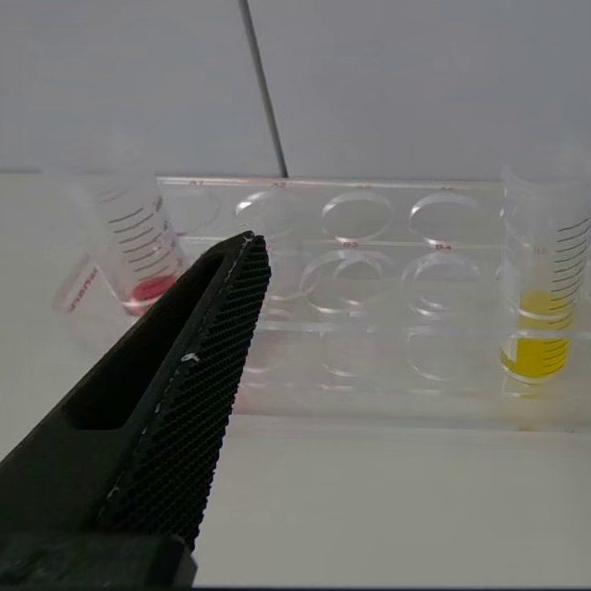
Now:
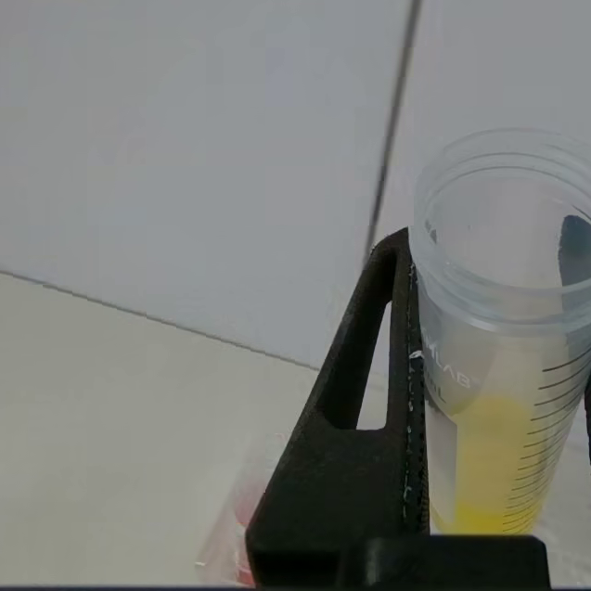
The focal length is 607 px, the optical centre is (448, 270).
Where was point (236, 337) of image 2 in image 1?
[131, 158]
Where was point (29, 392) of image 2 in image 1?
out of view
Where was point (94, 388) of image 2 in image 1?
out of view
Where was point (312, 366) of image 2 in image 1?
[231, 170]
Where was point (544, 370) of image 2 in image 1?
moved
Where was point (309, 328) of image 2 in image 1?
[201, 103]
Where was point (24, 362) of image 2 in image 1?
out of view
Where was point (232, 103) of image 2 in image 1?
out of view
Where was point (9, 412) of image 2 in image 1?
out of view
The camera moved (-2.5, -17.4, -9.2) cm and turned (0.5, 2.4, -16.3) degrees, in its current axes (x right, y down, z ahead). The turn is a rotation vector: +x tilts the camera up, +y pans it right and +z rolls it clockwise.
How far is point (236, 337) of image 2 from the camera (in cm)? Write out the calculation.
Same point in image 1: (131, 158)
Lens distortion: small
Without the rotation = (131, 158) rotated by (-0.5, -2.4, 16.3) degrees = (144, 71)
Parallax in y = 71 - 337 = -266 px
Pixels from centre = 71 - 270 = -199 px
Depth = (focal length * move down - pixels from centre * move ahead) / parallax = (607 * (-17.4) - (-199) * (-9.2)) / (-266) = (-10561.8 - 1830.8) / (-266) = -12392.6 / (-266) = 46.6 cm
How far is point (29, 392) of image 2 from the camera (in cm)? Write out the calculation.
Same point in image 1: out of view, so can't triangulate
Depth by eye ≈ 40.9 cm
